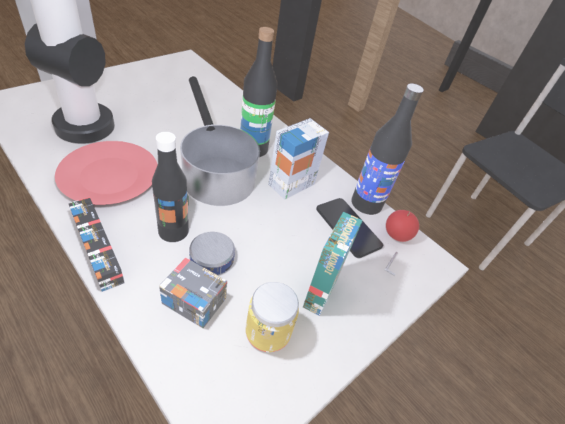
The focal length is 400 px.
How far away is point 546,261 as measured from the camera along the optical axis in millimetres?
2068

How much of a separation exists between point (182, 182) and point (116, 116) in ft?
1.530

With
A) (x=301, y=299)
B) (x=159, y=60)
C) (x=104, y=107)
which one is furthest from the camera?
(x=159, y=60)

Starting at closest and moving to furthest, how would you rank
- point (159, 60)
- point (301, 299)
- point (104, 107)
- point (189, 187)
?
point (301, 299)
point (189, 187)
point (104, 107)
point (159, 60)

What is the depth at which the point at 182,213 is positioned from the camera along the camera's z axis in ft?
2.427

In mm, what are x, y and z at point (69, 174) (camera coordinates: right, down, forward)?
(-458, -81, 856)

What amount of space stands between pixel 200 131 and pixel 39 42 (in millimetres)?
360

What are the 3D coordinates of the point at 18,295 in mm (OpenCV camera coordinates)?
(-1021, 323, 1536)

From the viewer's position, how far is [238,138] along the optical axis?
0.928 meters

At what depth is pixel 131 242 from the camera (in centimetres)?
77.0

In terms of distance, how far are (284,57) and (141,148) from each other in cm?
198.7

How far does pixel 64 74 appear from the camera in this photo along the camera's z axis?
2.690ft

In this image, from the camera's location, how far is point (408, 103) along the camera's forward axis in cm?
73.6

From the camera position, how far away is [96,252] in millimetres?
692

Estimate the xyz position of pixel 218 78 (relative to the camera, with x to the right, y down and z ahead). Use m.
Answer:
(-0.199, -0.414, 1.238)

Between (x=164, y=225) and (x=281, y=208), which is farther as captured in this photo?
(x=281, y=208)

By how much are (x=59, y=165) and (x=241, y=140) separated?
39.6 centimetres

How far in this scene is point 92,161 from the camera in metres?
0.902

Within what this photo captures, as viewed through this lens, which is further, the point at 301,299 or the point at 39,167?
the point at 39,167

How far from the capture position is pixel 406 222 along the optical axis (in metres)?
0.830

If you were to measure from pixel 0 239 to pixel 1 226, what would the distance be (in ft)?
0.242

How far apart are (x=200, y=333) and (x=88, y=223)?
293mm
